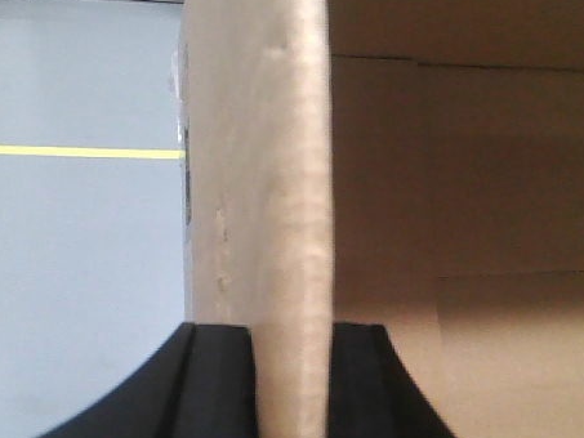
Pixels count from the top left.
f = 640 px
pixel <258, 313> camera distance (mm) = 101
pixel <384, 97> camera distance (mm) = 374
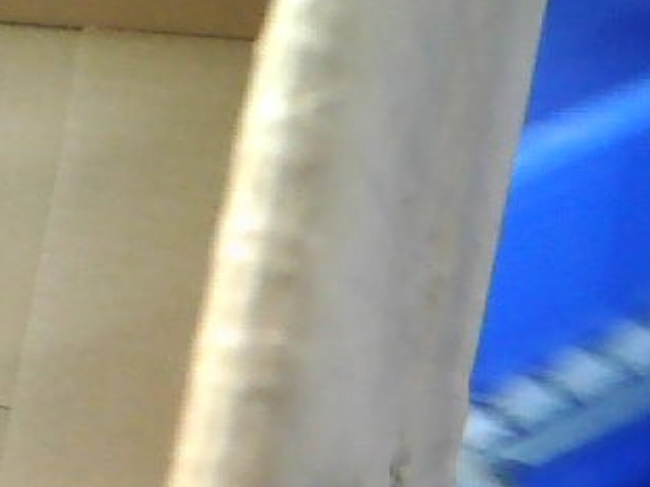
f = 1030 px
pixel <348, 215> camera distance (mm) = 86
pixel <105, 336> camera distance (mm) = 330
